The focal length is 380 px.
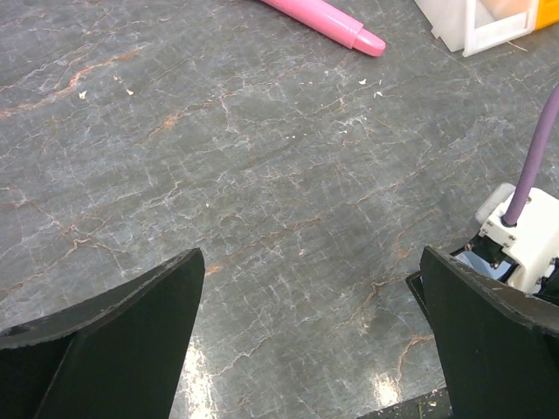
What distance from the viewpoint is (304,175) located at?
41.0 cm

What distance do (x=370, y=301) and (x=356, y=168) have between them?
0.479ft

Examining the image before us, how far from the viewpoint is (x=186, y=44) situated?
17.95 inches

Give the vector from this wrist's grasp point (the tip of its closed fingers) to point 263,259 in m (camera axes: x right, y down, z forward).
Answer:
(-0.028, 0.031, 0.229)

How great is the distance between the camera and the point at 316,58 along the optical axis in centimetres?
46.2

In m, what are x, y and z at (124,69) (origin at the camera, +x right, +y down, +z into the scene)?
(-0.171, -0.156, 0.439)

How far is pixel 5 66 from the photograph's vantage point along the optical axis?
0.430 meters

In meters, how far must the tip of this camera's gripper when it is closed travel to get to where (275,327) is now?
0.228

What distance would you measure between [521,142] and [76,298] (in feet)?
1.699

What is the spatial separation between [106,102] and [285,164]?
0.202 meters

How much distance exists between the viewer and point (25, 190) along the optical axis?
1.269 feet

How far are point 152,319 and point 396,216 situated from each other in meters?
0.338

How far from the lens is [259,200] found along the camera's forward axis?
0.398 metres

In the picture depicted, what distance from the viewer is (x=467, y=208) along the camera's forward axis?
1.344ft

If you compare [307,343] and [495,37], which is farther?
[495,37]

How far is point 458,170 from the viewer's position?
0.425 m

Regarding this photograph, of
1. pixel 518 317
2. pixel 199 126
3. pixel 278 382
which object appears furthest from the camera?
pixel 199 126

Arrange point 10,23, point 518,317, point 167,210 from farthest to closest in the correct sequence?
point 10,23 → point 167,210 → point 518,317

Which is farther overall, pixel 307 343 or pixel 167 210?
pixel 167 210

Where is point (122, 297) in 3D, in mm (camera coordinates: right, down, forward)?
(-39, 22, 99)

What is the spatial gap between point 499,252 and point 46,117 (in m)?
0.439

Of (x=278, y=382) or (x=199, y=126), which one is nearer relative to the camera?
(x=278, y=382)

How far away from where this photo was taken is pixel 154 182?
39.7 centimetres

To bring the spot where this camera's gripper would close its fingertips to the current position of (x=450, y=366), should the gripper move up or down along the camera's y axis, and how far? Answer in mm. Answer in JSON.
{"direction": "down", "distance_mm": 30}

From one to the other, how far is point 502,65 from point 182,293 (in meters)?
0.535

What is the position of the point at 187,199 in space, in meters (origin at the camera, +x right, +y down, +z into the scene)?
(-0.092, -0.010, 0.393)

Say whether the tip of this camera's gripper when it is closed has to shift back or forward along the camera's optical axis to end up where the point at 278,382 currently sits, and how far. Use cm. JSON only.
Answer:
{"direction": "forward", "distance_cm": 19.3}
